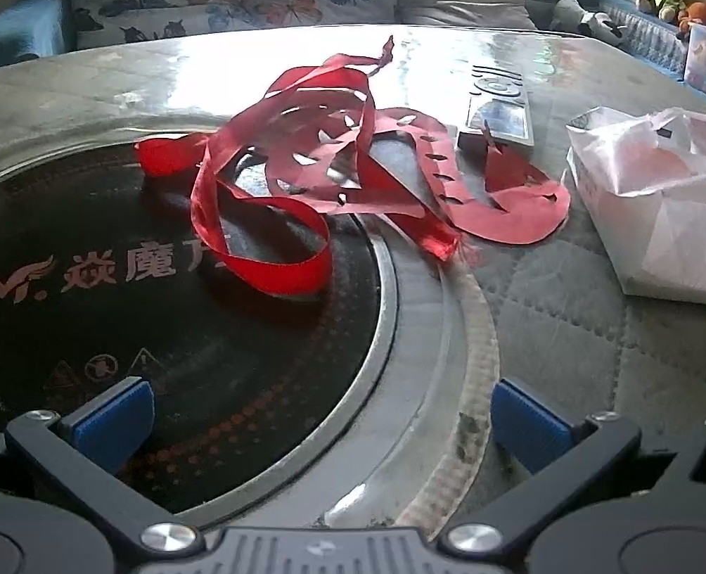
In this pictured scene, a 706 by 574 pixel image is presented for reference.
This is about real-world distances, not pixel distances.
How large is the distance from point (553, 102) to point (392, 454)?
330 millimetres

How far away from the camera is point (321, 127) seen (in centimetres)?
27.9

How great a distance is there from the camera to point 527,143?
10.77 inches

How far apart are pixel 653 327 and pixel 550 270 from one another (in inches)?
2.00

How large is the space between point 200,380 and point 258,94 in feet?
0.775

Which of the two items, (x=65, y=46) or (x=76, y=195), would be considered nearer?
(x=76, y=195)

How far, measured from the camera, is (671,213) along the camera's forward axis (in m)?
0.177

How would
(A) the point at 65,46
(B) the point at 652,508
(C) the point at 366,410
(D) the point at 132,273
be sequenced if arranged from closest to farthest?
(B) the point at 652,508
(C) the point at 366,410
(D) the point at 132,273
(A) the point at 65,46

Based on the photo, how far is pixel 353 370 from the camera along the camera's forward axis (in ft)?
0.559

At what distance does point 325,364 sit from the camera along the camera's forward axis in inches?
6.76

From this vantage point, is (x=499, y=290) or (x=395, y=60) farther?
(x=395, y=60)

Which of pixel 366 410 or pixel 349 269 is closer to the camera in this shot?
pixel 366 410

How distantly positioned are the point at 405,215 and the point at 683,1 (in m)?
2.378

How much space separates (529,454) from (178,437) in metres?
0.098

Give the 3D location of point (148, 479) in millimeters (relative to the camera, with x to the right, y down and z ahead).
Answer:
(-57, 55, 134)

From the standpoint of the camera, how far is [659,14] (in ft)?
5.721

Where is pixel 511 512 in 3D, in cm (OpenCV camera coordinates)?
(2.1, 3.0, 6.3)

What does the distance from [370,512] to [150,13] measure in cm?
163.6

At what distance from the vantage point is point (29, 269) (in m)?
0.192

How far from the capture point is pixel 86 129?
0.284 m

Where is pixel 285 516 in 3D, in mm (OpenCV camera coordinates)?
(-17, 61, 130)

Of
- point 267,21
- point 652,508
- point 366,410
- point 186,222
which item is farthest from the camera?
point 267,21

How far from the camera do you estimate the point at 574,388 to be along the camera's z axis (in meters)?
0.165
